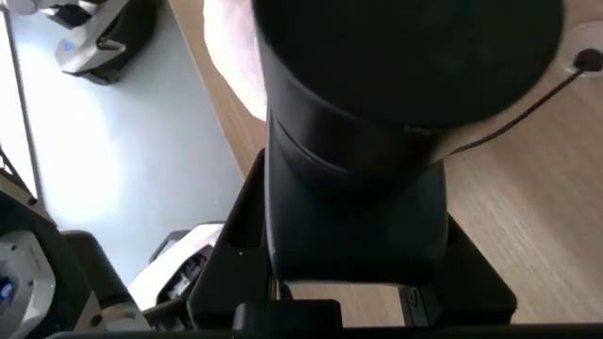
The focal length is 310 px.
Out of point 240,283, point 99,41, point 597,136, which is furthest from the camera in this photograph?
point 99,41

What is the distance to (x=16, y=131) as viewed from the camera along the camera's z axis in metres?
1.788

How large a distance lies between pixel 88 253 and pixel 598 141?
2.202ft

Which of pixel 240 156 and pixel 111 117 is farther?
pixel 111 117

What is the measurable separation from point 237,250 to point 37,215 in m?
0.493

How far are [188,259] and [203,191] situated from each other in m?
0.325

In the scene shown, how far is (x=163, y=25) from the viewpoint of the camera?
1.600 m

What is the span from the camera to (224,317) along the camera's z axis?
6.8cm

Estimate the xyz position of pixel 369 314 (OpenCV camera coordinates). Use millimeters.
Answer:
(75, 158, 328)

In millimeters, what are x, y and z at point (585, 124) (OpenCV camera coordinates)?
(277, -42, 295)

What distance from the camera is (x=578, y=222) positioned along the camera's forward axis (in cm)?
28.3

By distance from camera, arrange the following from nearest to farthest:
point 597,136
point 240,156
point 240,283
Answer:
point 240,283 < point 597,136 < point 240,156

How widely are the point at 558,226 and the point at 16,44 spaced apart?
298.7 centimetres

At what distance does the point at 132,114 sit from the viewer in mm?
1545

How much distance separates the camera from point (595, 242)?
0.276 meters

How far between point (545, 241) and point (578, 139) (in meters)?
0.105

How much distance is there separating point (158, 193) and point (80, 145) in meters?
0.647

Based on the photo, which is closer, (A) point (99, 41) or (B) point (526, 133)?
(B) point (526, 133)

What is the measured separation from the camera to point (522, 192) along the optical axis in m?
0.303

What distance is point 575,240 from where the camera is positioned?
281 millimetres

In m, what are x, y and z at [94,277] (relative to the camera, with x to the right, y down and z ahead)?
(-0.309, 0.164, 0.455)

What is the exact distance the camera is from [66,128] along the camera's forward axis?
1.709m

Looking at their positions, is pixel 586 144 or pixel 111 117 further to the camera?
pixel 111 117
